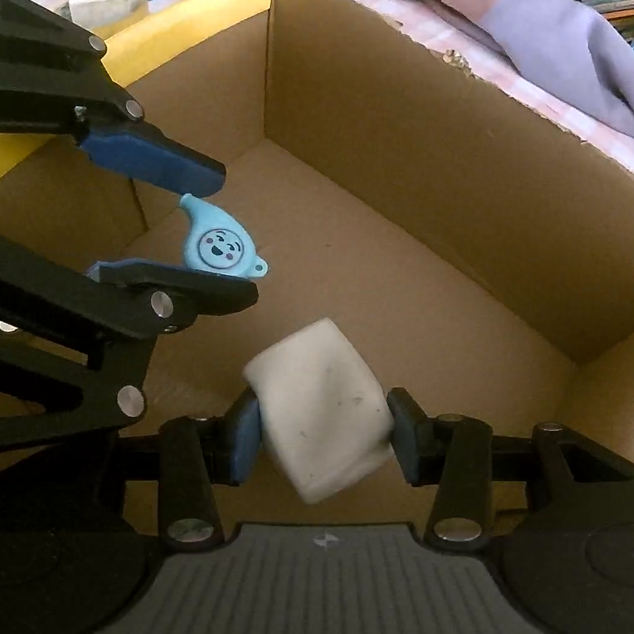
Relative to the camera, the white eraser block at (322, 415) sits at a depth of 12.9 centimeters.
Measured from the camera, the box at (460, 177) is 19.7 centimeters away.
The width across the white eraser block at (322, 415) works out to 3.8 centimeters.
